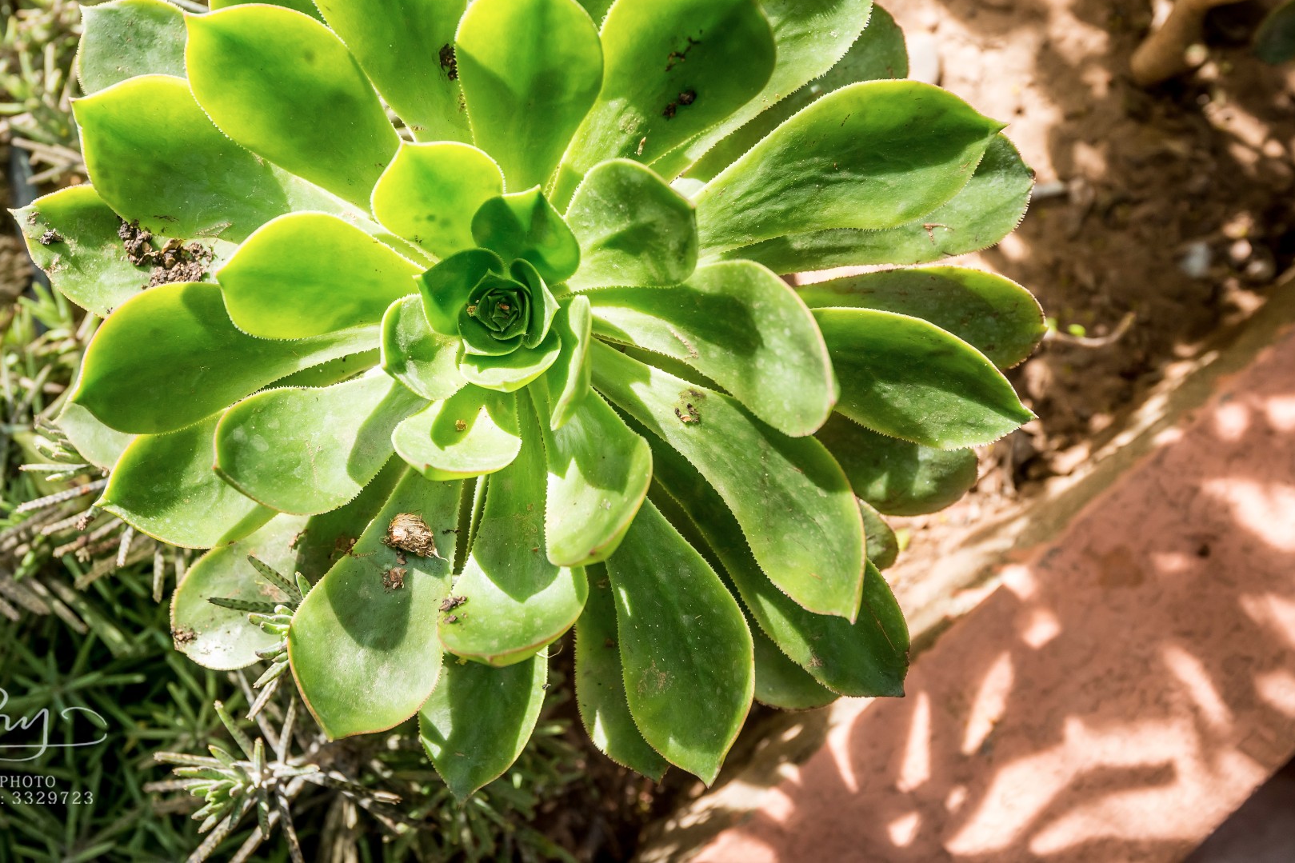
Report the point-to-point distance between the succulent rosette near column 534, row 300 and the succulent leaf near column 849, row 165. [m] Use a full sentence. Measured point to point, the succulent rosette near column 534, row 300 and the succulent leaf near column 849, row 165 are 0.077 meters apart.
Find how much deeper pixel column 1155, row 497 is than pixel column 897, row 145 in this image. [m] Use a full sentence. Seen from the camera, pixel column 1155, row 497 lies further off than pixel column 897, row 145 by about 0.088 meters.
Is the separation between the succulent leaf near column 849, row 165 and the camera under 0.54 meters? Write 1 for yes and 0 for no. 1
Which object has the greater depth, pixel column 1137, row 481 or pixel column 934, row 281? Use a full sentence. Given pixel column 1137, row 481 and pixel column 934, row 281, the farther one from the lens is pixel column 1137, row 481.
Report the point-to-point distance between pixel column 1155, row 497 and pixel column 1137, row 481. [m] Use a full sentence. Pixel column 1155, row 497 and pixel column 1137, row 481 are 0.006 meters apart.
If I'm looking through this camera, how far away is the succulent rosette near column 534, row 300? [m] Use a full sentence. The distance between the lens and the succulent rosette near column 534, row 300 is 0.258 meters.
